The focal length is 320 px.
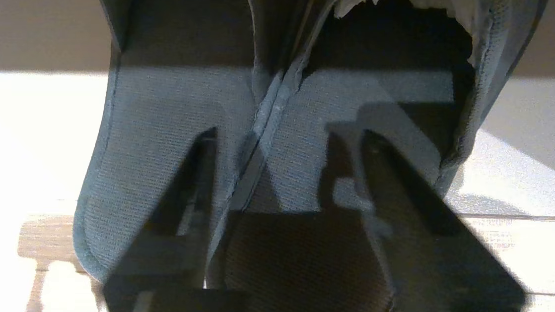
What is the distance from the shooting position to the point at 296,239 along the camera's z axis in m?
0.14

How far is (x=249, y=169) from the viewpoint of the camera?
151mm

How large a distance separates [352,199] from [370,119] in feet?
0.12

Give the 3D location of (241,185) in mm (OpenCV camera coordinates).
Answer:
(-17, 14, 150)

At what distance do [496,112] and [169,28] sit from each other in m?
0.17

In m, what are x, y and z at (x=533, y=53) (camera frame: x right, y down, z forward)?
(0.121, -0.048, 0.152)

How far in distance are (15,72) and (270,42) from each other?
0.492ft

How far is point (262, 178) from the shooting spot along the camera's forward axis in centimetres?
15.0

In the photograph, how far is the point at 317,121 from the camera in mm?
151

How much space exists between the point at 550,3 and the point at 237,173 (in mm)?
168

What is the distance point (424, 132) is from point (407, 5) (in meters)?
0.06

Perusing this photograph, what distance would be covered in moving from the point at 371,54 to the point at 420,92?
0.095ft

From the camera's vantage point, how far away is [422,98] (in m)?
0.15

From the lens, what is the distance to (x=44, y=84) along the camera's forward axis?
17.5 centimetres

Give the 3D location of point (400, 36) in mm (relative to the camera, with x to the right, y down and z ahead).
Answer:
(59, -57, 153)

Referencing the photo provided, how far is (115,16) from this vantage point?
0.15 m

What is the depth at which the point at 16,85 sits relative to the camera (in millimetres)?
176

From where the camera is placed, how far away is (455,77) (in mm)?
150
